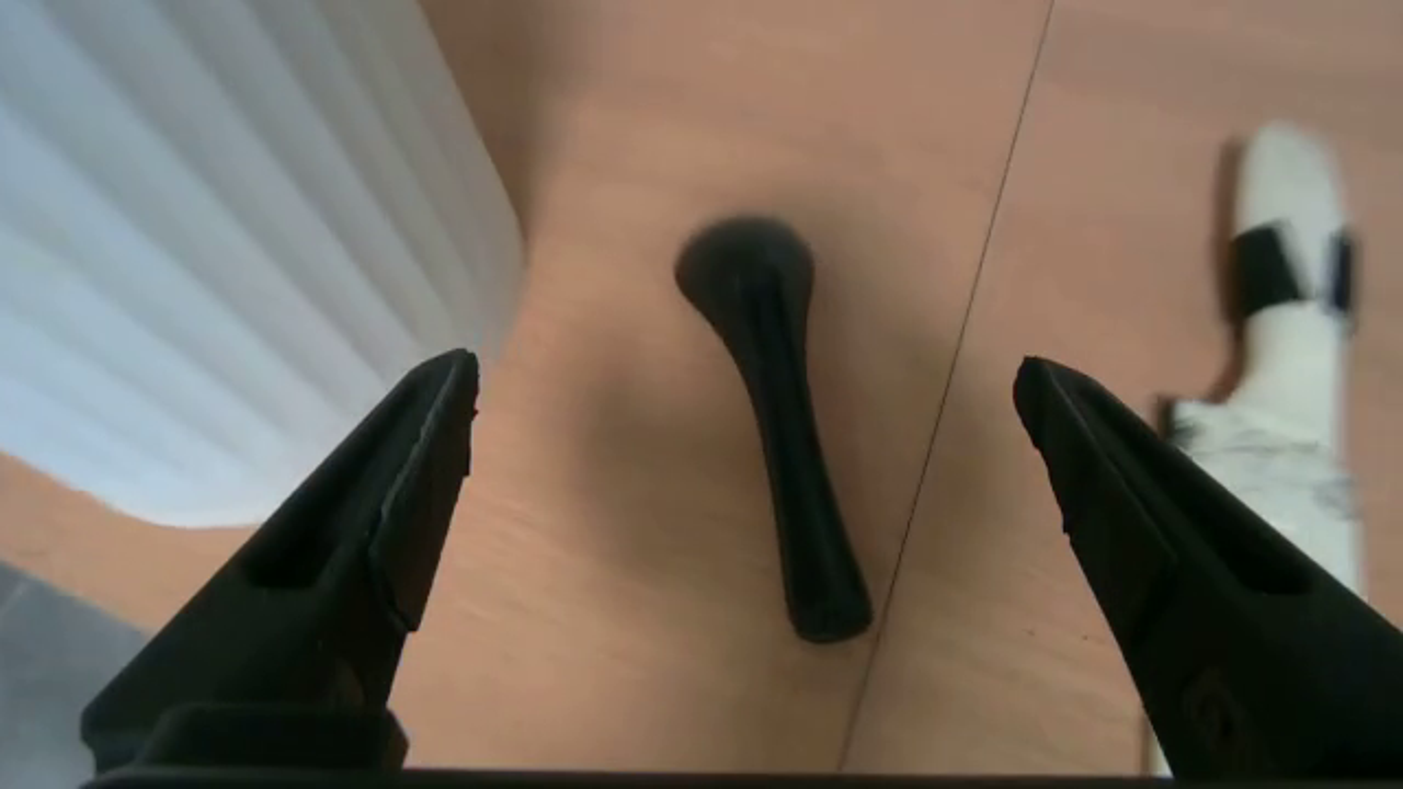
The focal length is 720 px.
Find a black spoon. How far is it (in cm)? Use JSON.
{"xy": [779, 461], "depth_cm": 19.9}
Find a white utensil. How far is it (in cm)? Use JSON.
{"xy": [1294, 417], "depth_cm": 19.8}
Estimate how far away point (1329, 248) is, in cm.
23.0
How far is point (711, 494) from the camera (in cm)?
20.3
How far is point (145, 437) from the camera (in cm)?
16.6
